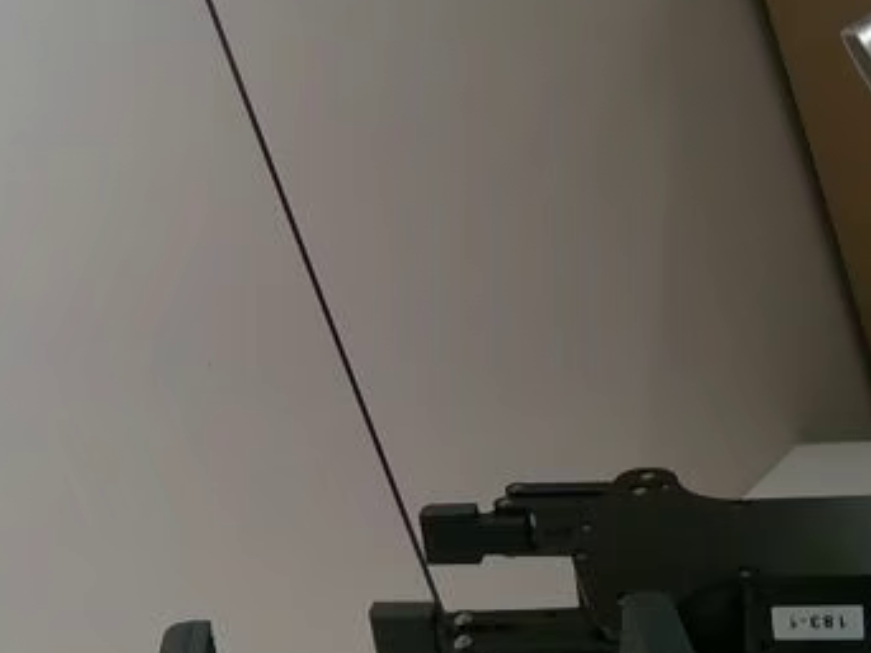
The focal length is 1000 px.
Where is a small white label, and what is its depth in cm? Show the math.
Location: (793, 618)
Endpoints: (773, 622), (862, 622)
Span in pixels = 862 - 773 = 89 px
Physical span ≈ 2.0 cm
Depth = focal length × physical span / span in pixels = 1000 × 2.0 / 89 = 22.5 cm
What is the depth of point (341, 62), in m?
0.596
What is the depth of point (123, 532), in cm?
46.8
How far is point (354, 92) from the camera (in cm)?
60.0
